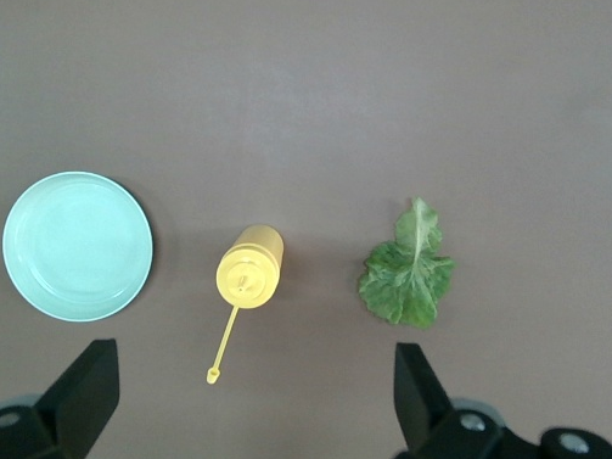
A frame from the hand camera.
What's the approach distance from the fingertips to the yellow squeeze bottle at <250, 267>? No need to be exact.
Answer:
29 cm
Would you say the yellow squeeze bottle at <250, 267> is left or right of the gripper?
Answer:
left
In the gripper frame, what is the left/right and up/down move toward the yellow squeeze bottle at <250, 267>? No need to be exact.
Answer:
3 cm to the left / 6 cm down
